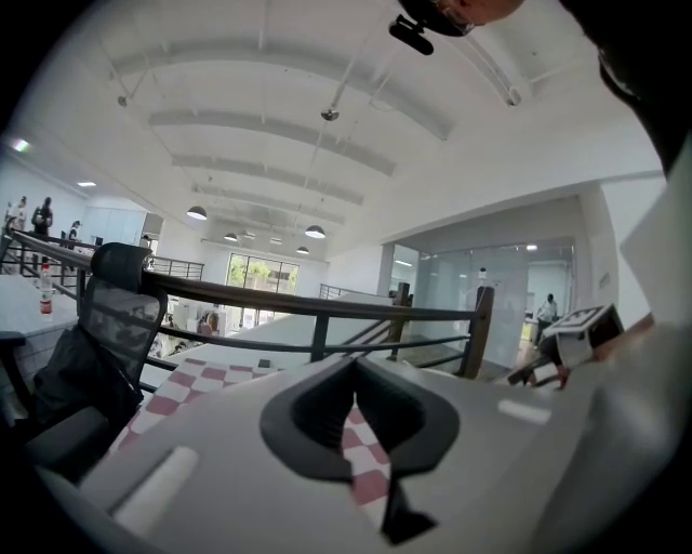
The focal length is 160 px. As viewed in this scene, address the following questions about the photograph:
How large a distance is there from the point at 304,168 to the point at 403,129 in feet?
7.593

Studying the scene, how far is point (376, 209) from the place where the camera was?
3719mm

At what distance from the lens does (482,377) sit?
6.500 feet

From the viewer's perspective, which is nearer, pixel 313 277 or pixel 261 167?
pixel 261 167

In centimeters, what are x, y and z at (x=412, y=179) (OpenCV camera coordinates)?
(115.8, -179.1, 261.1)

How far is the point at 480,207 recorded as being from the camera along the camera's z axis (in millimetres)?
1468

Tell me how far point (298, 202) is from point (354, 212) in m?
1.698

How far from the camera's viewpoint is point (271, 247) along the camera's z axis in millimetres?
5264

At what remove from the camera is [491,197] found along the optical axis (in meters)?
1.327

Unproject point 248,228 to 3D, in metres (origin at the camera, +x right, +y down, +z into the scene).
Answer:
(-3.554, -1.701, 5.104)

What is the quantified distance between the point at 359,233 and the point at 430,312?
3.760 metres

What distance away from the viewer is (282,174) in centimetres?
351.8

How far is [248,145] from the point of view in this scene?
101.94 inches

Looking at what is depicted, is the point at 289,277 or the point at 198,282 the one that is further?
the point at 289,277

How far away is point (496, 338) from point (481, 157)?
3265 mm

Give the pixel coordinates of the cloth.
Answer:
(207,378)

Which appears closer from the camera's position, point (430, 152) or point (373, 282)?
point (430, 152)

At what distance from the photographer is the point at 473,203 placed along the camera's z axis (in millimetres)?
1550
